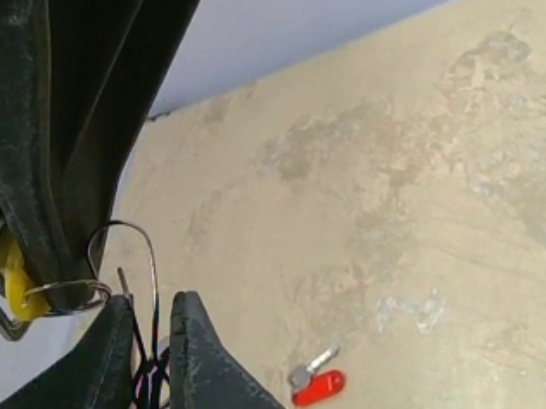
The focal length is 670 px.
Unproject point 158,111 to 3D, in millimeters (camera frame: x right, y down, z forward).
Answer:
(-175, -141, 1007)

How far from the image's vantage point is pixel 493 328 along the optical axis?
1.638 feet

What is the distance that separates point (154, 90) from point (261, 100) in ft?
2.31

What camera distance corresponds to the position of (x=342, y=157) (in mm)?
689

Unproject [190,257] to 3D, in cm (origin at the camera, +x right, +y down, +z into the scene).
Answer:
(-9.3, 6.0, 74.8)

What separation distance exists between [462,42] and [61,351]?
1.913ft

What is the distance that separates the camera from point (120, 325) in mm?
119

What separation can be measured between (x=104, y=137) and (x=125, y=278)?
690mm

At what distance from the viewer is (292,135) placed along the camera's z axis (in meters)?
0.76

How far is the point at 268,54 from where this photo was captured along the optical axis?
0.88 meters

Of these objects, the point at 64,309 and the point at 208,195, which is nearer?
the point at 64,309

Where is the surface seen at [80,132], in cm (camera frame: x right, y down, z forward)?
(-3.3, -1.3, 11.4)

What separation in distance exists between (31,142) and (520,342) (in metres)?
0.45

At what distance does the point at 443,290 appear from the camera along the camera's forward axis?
540 millimetres

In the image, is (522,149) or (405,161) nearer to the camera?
(522,149)

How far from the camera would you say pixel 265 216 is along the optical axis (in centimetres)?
70.9

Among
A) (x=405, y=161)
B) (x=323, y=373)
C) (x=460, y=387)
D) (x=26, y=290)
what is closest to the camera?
(x=26, y=290)

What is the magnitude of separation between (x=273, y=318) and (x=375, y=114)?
231 mm

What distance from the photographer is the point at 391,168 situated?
642mm

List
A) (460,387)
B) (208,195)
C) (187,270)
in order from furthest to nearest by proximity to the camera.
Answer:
(208,195) > (187,270) > (460,387)

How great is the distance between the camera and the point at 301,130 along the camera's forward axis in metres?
0.75

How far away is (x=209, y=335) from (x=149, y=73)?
53 mm

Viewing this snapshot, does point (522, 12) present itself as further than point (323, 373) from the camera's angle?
Yes
